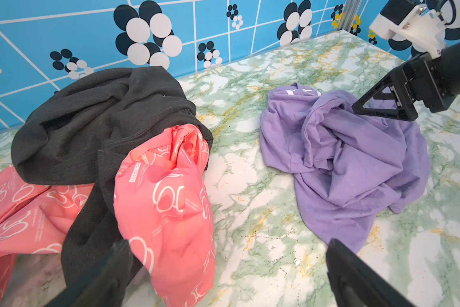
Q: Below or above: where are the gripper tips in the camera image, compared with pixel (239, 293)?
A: above
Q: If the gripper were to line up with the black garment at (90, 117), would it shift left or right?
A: left
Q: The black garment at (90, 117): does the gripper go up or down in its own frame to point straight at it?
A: down
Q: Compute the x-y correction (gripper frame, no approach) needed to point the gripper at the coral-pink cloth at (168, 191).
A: left 5.3 centimetres / down 3.9 centimetres
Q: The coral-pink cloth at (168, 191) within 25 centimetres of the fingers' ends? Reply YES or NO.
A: YES
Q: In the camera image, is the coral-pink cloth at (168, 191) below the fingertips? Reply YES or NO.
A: NO
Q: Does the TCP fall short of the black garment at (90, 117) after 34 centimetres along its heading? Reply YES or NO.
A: NO
